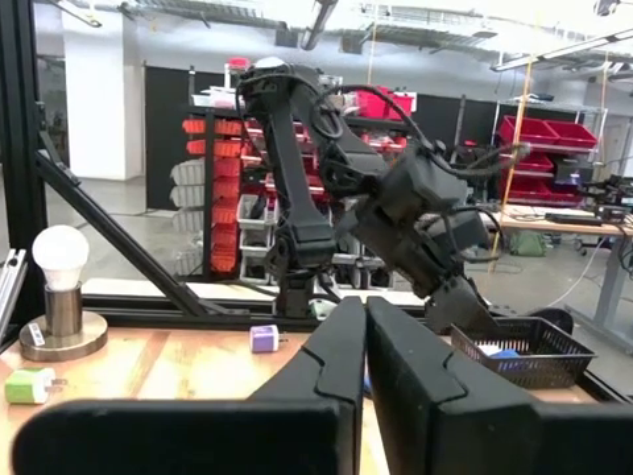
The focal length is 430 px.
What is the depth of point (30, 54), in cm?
51.0
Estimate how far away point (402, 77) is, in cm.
480.3
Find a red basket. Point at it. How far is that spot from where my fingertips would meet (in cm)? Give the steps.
Where the fingertips would meet: pixel (362, 312), depth ≈ 10.9 cm
Red basket: pixel (575, 136), depth ≈ 466.1 cm
Ahead = object depth - fingertip depth = 466.1 - 10.9 = 455.2 cm
Right of the fingertips ≈ 278.4 cm
Down from the fingertips ≈ -114.9 cm
Distance = √(ahead² + right² + down²) = √(455.2² + 278.4² + (-114.9)²) = 545.8 cm
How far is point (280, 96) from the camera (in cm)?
63.1
